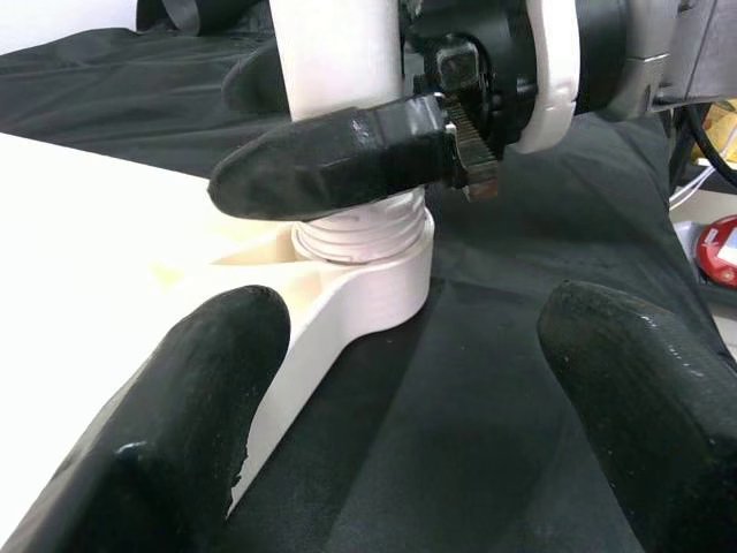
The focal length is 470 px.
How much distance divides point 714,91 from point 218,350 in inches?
6.59

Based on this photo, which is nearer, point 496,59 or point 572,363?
point 572,363

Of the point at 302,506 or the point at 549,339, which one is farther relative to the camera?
the point at 302,506

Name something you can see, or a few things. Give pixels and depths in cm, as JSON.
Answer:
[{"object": "corner socket", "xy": [386, 293], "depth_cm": 17.9}]

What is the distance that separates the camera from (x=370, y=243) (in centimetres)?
16.3

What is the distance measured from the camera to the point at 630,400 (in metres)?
0.070

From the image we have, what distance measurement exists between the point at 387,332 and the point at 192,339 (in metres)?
0.125

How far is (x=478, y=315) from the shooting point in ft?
0.645

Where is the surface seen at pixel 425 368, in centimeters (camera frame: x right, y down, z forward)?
(2.0, 3.4, 17.9)

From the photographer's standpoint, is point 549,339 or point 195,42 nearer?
point 549,339

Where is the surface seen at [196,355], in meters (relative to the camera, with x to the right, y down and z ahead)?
(-0.026, 0.011, 0.069)

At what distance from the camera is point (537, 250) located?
0.225 metres

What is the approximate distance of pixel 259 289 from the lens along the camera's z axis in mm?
95

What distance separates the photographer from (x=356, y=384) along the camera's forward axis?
0.174m

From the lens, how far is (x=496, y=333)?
18.8 centimetres

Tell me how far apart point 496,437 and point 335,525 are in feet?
0.191

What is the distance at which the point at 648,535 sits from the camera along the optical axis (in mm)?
68

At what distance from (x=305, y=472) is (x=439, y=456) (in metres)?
0.043
